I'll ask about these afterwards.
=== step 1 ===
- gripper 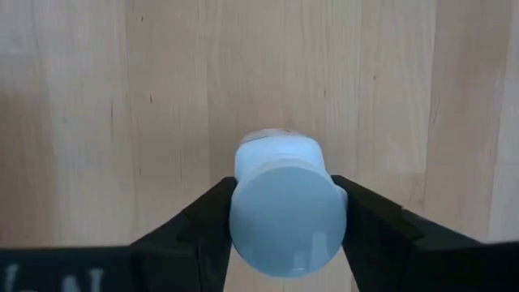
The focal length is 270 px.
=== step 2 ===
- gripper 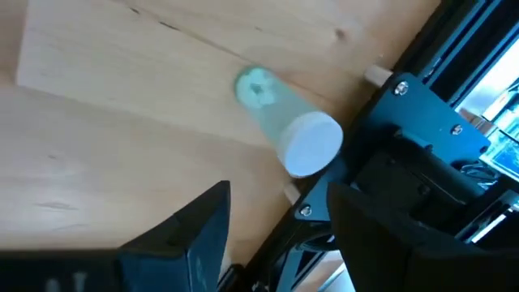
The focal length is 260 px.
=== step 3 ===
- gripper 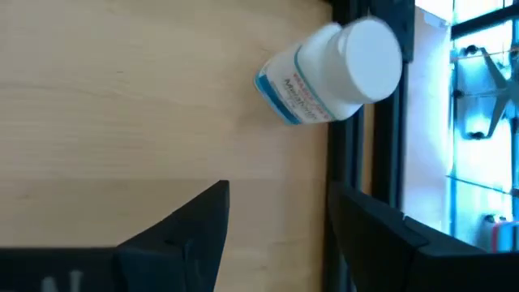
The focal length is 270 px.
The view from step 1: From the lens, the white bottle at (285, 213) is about 0.085 metres away.
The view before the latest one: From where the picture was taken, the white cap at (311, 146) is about 0.102 metres away.
